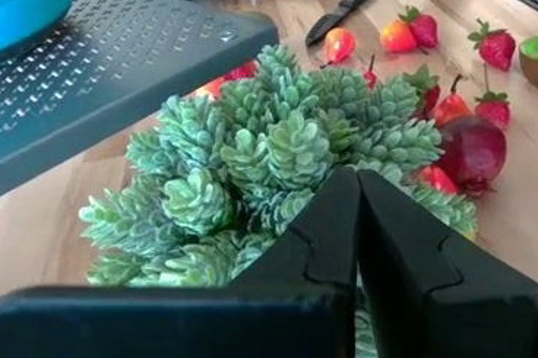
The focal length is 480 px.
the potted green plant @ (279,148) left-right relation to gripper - Left
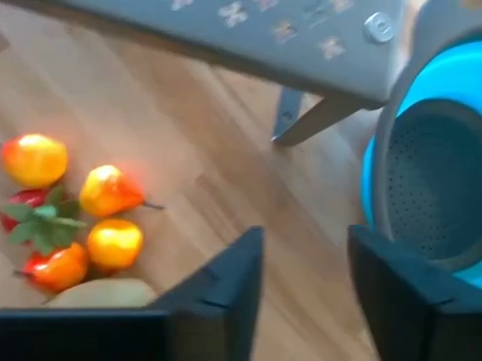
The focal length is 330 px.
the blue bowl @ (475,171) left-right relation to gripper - Right
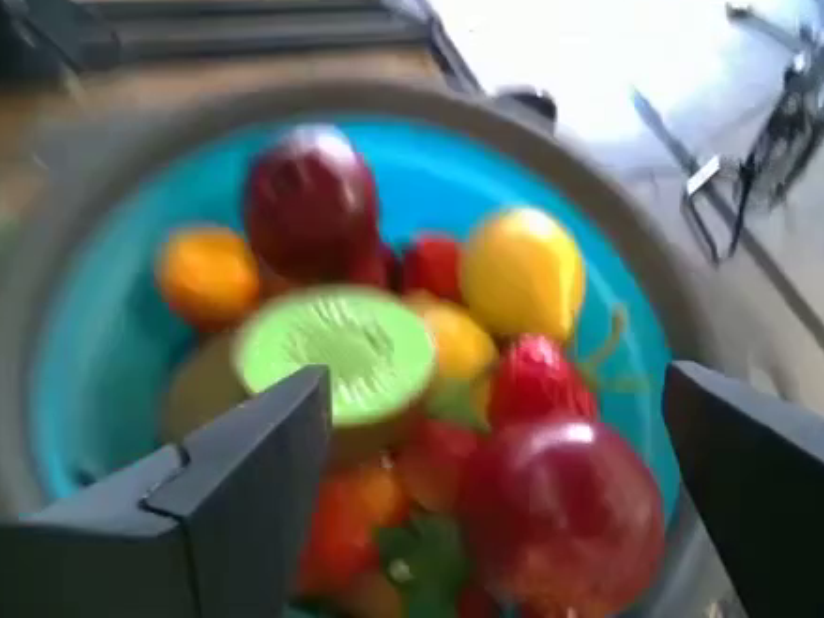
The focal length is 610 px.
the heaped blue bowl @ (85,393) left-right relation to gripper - Left
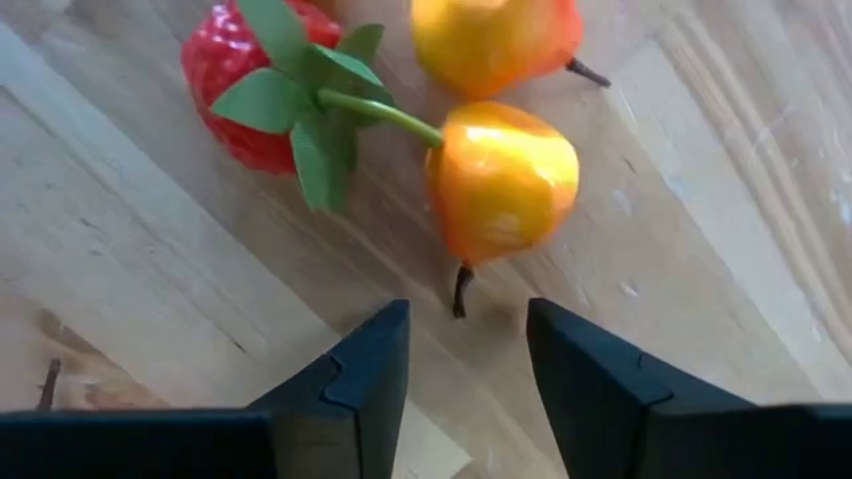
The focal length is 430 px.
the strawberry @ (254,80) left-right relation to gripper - Left
